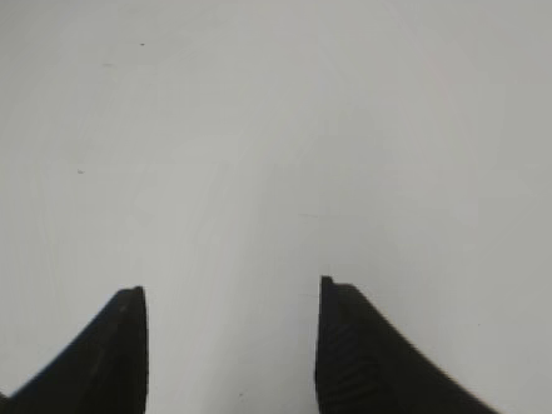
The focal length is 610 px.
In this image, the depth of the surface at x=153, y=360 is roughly 34.5 cm.
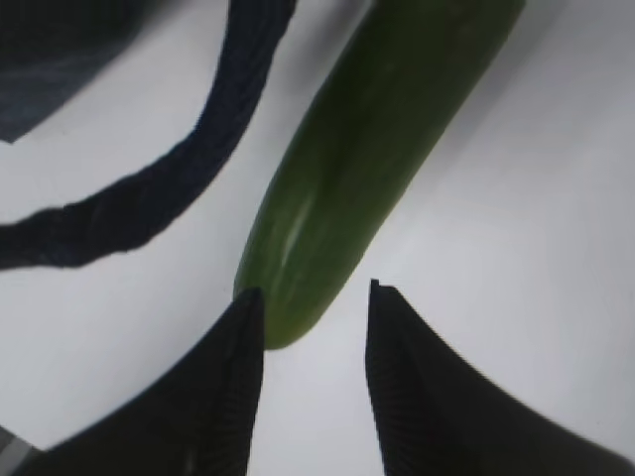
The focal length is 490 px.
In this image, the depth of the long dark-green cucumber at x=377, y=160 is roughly 15.4 cm.
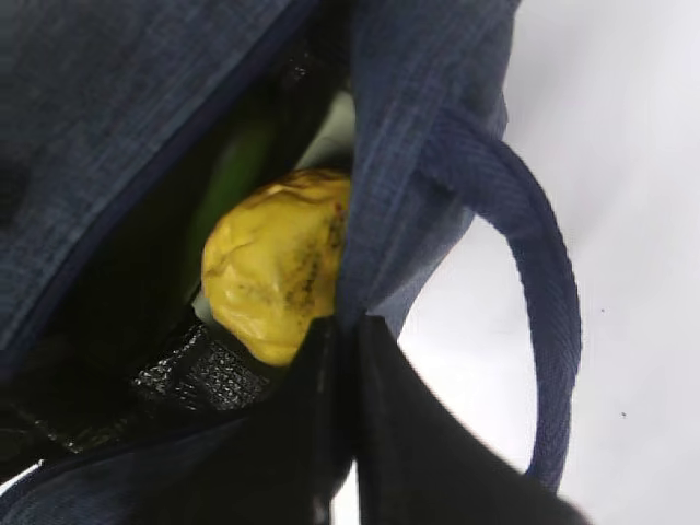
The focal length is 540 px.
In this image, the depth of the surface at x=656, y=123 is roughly 31.1 cm.
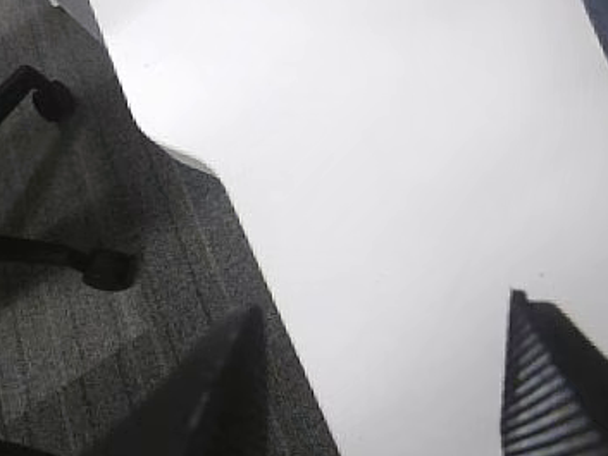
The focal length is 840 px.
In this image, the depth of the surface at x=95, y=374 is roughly 131.3 cm.
